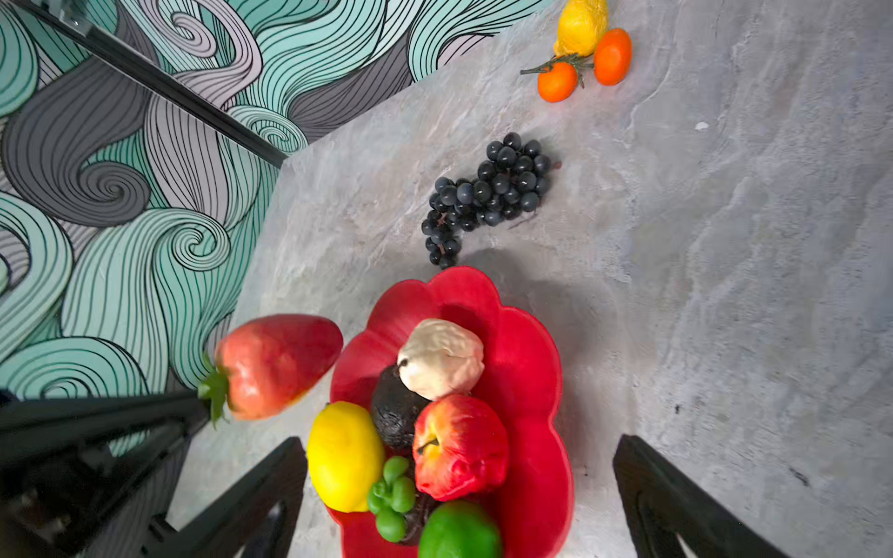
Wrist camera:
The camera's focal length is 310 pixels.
Q1. Compared to 5.5 centimetres, is the red fruit located at (460, 444) wider? Write 1 for yes and 0 for no.
A1. 1

Q2. Do you think the lemon located at (345, 448) or the red fruit located at (460, 444) is closer to the camera?
A2. the red fruit

Q3. Range to the fruit bowl? Round it. Don't use digits.
A3. twenty-one centimetres

